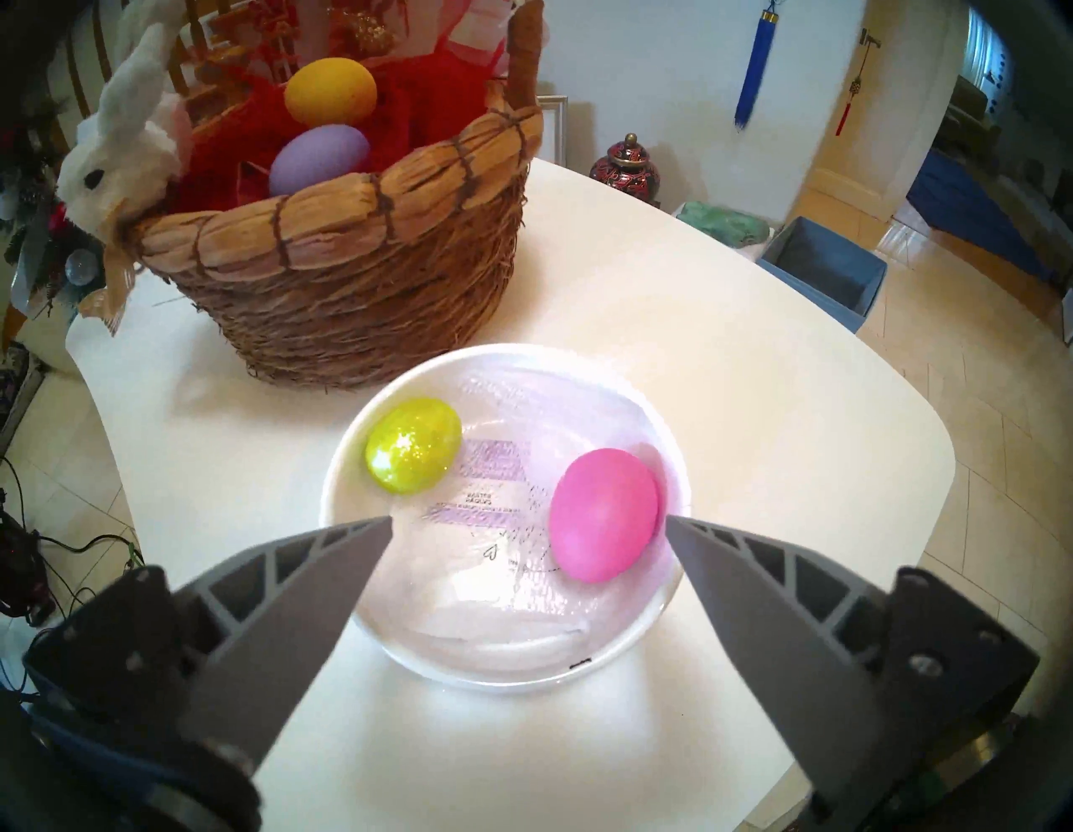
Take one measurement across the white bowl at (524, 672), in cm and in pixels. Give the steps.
Actual size ~ 13.6 cm
Opposite edges: (459, 350), (563, 681)
Size in pixels = sqrt((563 - 459)**2 + (681 - 350)**2) = 347 px
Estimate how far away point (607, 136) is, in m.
1.297
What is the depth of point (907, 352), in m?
1.365
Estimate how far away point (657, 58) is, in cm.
103.9
